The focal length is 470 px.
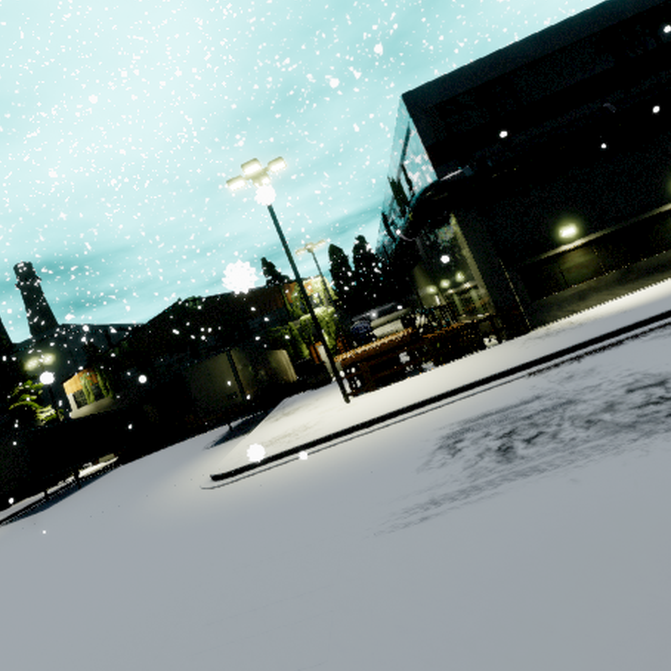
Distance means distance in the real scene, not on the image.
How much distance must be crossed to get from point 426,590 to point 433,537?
1.14 m

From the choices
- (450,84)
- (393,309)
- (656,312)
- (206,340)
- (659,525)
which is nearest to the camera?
(659,525)

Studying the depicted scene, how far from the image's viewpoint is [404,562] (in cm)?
606

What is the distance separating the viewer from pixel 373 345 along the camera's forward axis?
19.6 meters

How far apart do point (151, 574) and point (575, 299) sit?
17.9 meters

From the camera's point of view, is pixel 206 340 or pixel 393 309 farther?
pixel 393 309

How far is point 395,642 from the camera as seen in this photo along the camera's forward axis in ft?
15.4

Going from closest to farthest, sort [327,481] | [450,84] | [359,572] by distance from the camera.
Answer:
[359,572] < [327,481] < [450,84]

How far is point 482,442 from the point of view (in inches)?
367

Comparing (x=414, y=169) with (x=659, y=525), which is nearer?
(x=659, y=525)

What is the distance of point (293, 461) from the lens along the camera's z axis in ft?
44.3

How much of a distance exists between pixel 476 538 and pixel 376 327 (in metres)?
35.1

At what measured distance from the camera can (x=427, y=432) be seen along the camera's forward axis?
1140 cm

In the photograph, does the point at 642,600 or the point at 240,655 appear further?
the point at 240,655

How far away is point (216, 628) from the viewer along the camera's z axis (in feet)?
19.9

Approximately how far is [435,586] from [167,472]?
691 inches

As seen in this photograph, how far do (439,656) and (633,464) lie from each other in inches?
147

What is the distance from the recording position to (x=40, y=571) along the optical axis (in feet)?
39.3

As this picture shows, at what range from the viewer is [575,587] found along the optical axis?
4604 millimetres

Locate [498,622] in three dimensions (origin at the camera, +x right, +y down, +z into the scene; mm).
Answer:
(1410, 2520, 4475)

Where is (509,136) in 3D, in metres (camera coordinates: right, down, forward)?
(6.95, -8.11, 19.54)

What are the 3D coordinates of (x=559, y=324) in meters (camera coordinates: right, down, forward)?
(7.98, -0.46, 17.94)

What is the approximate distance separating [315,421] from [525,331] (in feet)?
28.3
